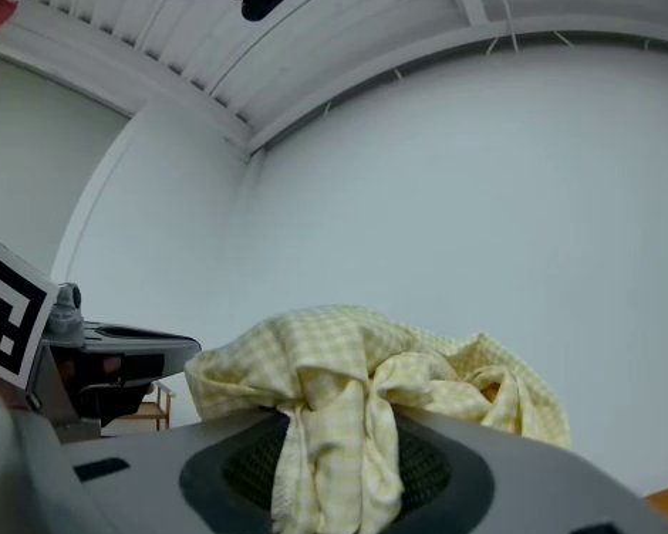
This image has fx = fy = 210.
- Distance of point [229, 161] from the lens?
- approx. 5.3 ft
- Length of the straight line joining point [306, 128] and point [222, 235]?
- approx. 3.3 ft
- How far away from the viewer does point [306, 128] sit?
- approx. 4.9 ft
